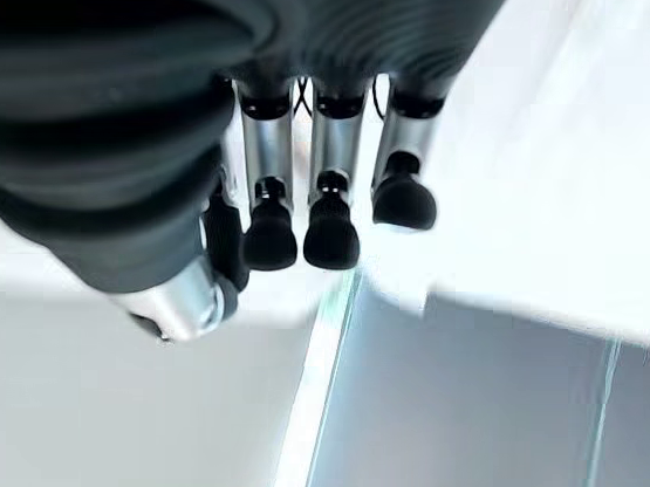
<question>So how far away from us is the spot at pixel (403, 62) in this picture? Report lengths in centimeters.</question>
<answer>8.4 centimeters</answer>
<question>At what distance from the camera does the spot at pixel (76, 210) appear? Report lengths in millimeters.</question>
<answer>71 millimeters</answer>
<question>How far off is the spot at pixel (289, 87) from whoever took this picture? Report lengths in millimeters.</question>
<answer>108 millimeters</answer>
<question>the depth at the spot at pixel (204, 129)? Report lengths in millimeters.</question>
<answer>67 millimeters</answer>
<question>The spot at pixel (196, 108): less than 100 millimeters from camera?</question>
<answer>Yes</answer>
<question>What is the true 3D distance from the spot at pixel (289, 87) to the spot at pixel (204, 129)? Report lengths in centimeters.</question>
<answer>4.9 centimeters</answer>
